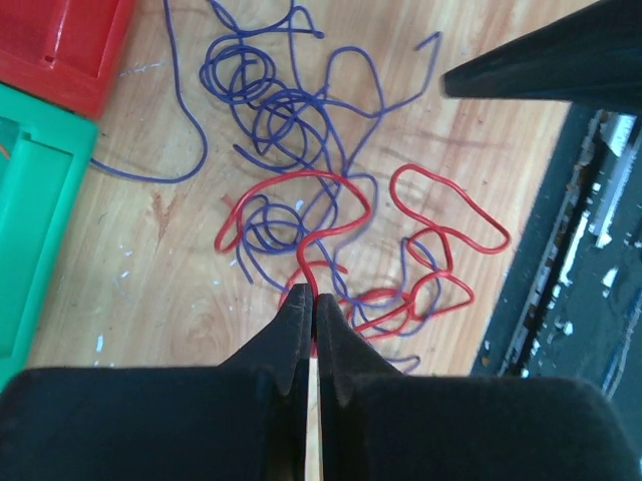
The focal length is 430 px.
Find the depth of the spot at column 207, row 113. 21.9 centimetres
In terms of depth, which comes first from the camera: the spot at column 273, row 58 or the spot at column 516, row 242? the spot at column 273, row 58
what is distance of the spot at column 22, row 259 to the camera 17.2 centimetres
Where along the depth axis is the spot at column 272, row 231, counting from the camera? 23.3 centimetres
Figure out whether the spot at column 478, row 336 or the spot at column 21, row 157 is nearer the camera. the spot at column 21, row 157
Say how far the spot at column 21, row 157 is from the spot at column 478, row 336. 25.5 centimetres
